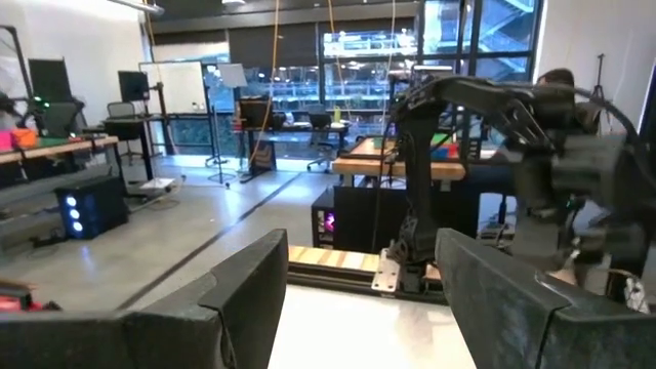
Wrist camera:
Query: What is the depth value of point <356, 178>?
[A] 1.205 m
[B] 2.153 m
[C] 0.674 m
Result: B
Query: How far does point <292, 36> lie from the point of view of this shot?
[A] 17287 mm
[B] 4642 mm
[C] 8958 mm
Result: B
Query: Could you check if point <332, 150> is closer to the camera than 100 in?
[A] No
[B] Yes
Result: A
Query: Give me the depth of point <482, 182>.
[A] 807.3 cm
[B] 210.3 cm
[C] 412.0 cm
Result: B
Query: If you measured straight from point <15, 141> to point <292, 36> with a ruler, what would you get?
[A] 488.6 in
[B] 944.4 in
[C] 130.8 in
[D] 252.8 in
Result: C
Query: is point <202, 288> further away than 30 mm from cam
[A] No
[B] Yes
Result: B
